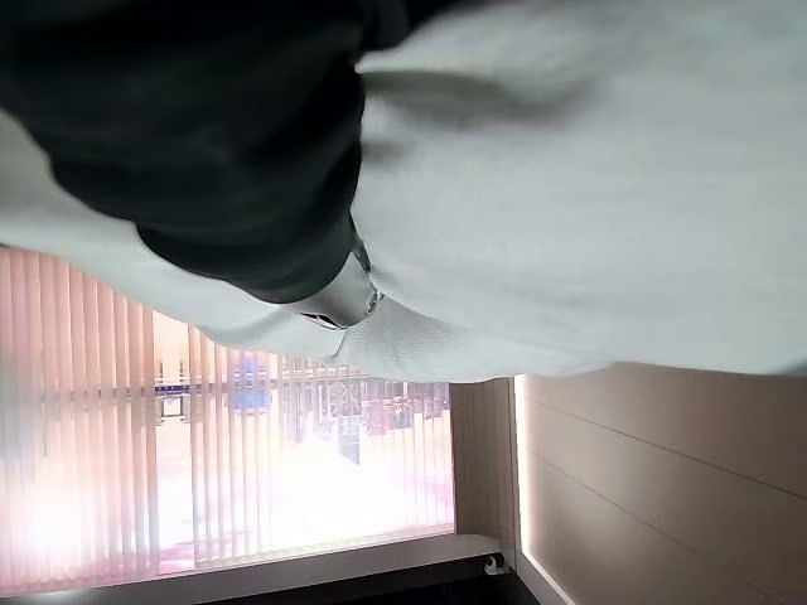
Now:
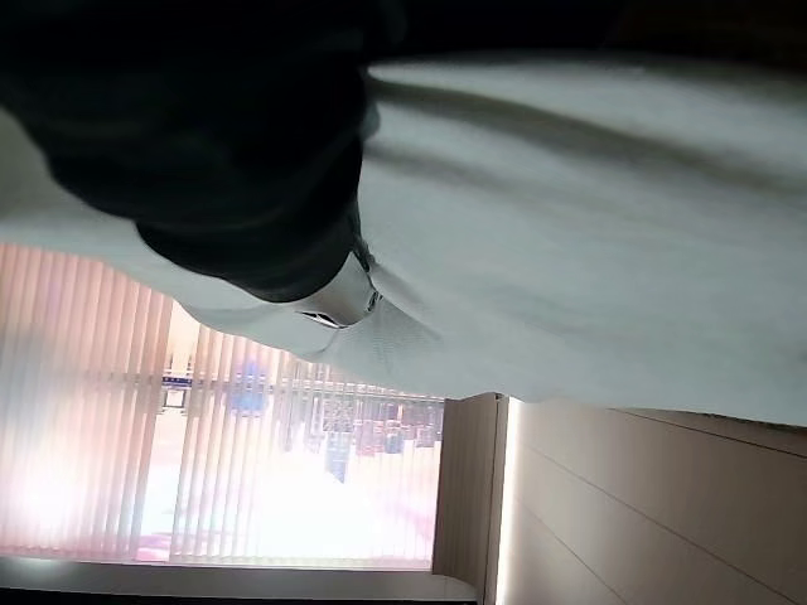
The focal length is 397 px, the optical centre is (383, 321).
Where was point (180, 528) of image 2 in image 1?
[202, 535]
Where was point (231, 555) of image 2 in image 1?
[258, 552]
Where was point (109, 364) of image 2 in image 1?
[94, 381]
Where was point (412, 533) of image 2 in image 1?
[432, 501]
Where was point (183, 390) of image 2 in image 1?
[179, 397]
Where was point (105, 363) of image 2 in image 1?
[89, 381]
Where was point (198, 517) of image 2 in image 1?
[218, 521]
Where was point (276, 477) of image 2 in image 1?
[291, 469]
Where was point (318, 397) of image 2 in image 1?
[322, 385]
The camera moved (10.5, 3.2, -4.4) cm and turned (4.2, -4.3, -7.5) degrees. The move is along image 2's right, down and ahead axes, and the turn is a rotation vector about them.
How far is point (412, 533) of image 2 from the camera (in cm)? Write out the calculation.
Same point in image 1: (432, 501)
Lens distortion: small
With the camera's turn undone = (432, 501) rotated by (-4.2, 4.3, 7.5) degrees = (438, 547)
Parallax in x = 438 − 412 = 26 px
Pixels from centre = 438 − 383 = 55 px
Depth = (focal length × move right − pixels from centre × move ahead) ÷ parallax = (397 × 10.5 − 55 × (-4.4)) ÷ 26 = (4168.5 − (-242)) ÷ 26 = 4410.5 ÷ 26 = 169.6 cm
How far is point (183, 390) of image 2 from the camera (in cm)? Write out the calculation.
Same point in image 1: (179, 397)
Lens distortion: small
With the camera's turn undone = (179, 397) rotated by (-4.2, 4.3, 7.5) degrees = (203, 399)
Parallax in x = 203 − 183 = 20 px
Pixels from centre = 203 − 383 = -180 px
Depth = (focal length × move right − pixels from centre × move ahead) ÷ parallax = (397 × 10.5 − (-180) × (-4.4)) ÷ 20 = (4168.5 − 792) ÷ 20 = 3376.5 ÷ 20 = 168.8 cm
